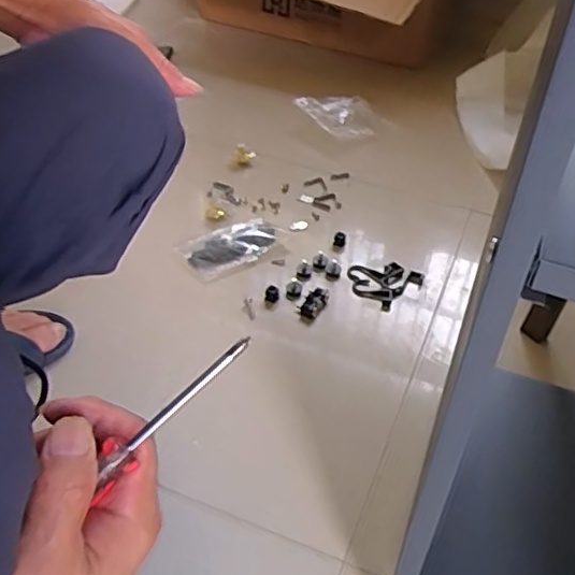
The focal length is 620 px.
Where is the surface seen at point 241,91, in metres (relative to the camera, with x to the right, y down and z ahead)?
(-0.092, -0.391, 1.228)

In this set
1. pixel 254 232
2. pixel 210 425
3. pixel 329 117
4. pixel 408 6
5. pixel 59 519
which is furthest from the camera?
pixel 408 6

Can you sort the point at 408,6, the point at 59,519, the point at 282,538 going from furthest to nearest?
the point at 408,6 > the point at 282,538 > the point at 59,519

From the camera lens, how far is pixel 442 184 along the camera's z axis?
100.3cm

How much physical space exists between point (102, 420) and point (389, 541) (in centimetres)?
33.9

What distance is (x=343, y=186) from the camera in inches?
38.38

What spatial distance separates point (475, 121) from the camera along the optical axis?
43.79 inches

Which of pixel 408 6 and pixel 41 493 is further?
pixel 408 6

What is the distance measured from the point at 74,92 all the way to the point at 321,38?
116.5 centimetres

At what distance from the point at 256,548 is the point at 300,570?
0.04 metres

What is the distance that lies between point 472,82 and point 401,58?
0.829ft

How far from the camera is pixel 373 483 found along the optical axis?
586mm

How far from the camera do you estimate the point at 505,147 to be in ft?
3.49

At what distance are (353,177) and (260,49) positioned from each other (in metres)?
0.60

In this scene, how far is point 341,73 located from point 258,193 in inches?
21.89

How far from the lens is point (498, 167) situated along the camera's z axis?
104.1 cm

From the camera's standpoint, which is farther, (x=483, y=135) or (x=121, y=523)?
(x=483, y=135)

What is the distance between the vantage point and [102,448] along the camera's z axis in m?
0.28

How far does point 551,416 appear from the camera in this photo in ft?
2.02

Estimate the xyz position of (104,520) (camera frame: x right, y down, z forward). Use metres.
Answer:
(-0.078, 0.100, 0.275)

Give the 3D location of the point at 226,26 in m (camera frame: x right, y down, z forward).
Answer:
(-0.149, -0.640, 1.503)

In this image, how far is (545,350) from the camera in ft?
2.37
